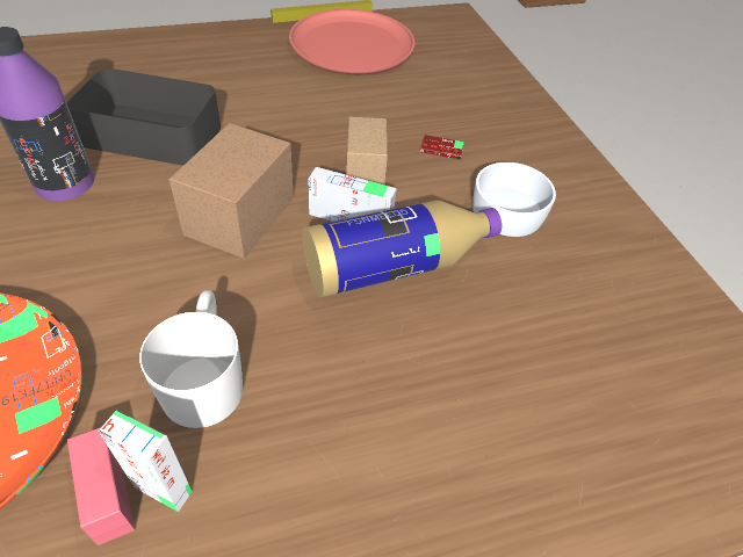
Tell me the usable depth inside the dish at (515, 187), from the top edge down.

1.3 inches.

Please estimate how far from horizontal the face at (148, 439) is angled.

0°.

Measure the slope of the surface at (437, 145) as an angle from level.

2°.

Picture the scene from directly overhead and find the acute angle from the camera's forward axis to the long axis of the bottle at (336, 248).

66°.

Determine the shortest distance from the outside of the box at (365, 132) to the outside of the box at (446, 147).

2.3 inches.

